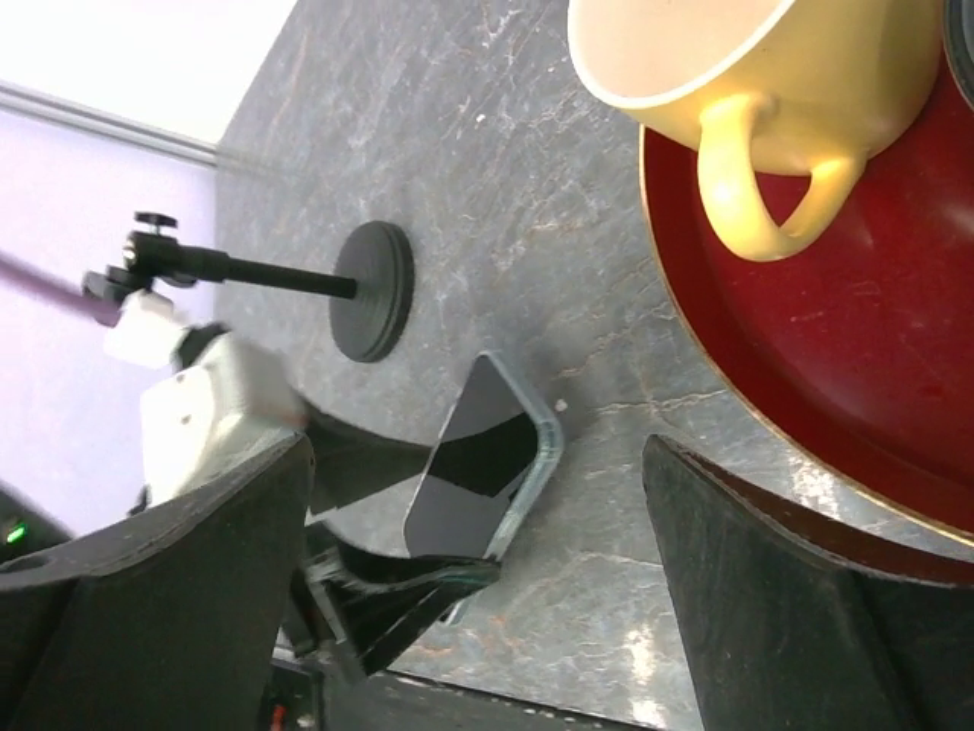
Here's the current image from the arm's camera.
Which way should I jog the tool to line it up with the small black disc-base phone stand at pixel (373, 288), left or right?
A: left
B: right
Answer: A
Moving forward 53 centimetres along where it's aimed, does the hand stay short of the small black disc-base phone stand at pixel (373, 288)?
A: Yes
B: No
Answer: B
